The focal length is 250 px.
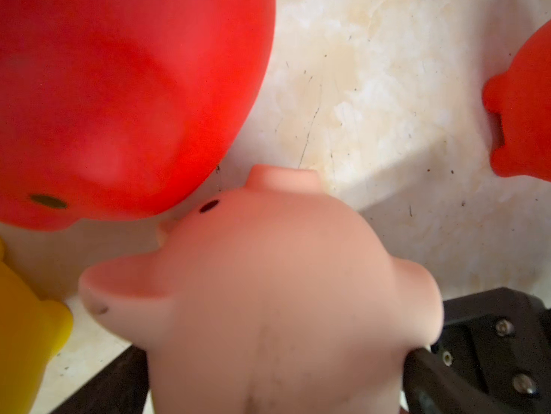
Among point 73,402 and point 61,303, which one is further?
point 61,303

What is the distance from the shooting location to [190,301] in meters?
0.071

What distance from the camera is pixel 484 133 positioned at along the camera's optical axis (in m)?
0.208

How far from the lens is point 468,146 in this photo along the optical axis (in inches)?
8.04

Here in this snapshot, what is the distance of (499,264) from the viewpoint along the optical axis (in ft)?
0.734

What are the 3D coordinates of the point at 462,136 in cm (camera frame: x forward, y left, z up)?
(20.2, -14.8, 5.2)

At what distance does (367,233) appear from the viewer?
3.42 inches

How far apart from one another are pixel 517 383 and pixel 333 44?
0.190 metres

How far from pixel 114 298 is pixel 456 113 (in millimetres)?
244

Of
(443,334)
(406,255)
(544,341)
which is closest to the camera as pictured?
(544,341)

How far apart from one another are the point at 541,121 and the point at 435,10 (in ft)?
0.334

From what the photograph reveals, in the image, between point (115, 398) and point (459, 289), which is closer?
point (115, 398)

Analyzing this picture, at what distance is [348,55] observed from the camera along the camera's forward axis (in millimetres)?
168

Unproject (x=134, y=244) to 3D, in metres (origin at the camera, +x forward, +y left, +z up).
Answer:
(0.138, 0.078, -0.020)

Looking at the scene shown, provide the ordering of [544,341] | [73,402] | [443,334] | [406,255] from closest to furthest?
[73,402] → [544,341] → [443,334] → [406,255]

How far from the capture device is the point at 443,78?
192mm

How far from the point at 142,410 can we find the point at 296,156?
13.8cm

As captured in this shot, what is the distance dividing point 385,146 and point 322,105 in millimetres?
54

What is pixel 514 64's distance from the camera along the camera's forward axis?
183 mm

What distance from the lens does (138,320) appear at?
7.0cm

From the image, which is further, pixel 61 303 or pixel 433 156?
pixel 433 156

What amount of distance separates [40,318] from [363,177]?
19.0cm

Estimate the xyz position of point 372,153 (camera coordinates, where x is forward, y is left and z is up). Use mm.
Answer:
(179, -68, 35)
